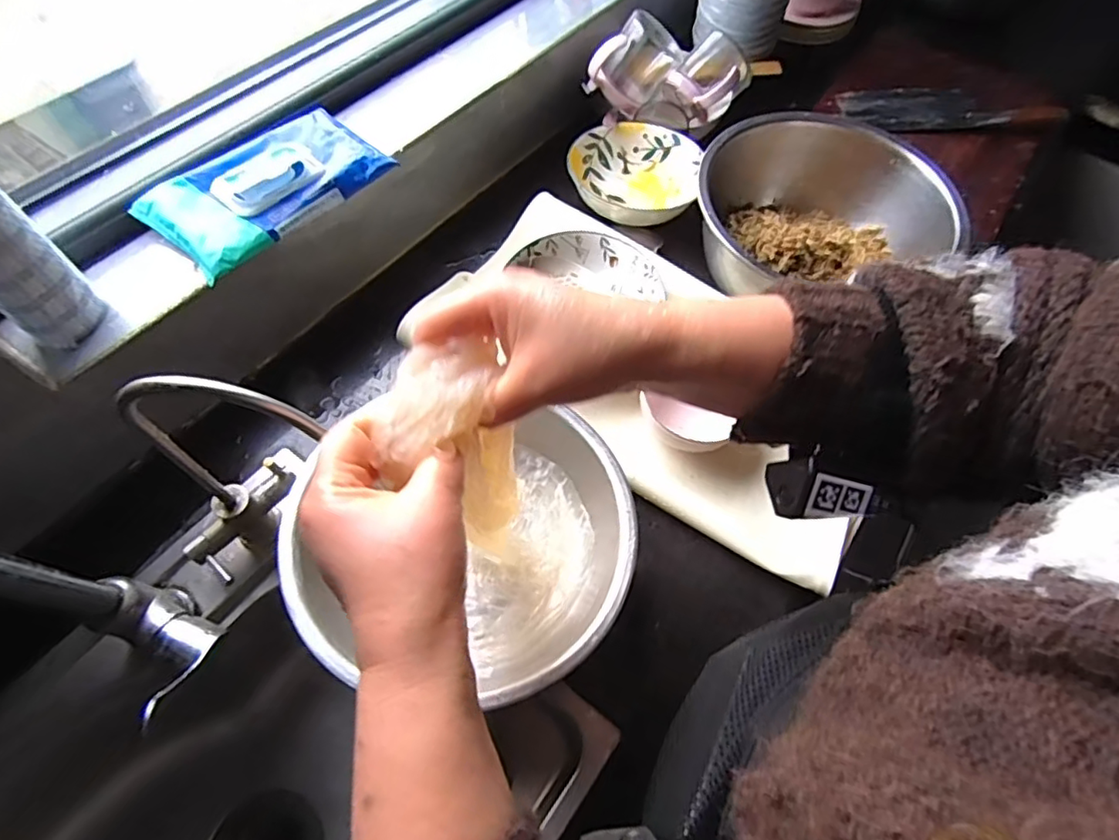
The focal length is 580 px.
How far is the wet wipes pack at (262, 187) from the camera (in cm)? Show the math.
Edge pixels: (129, 214), (396, 162)
Physical span ≈ 26.5 cm
Apparent span = √((396 - 129)² + (214 - 162)²) = 272 px
Depth = focal length · physical span / apparent span = 580 · 26.5 / 272 = 56.5 cm
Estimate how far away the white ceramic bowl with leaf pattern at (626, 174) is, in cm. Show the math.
Edge pixels: (566, 162), (701, 162)
Physical span ≈ 17.9 cm
Apparent span = 701 - 566 = 135 px
Depth = focal length · physical span / apparent span = 580 · 17.9 / 135 = 76.9 cm
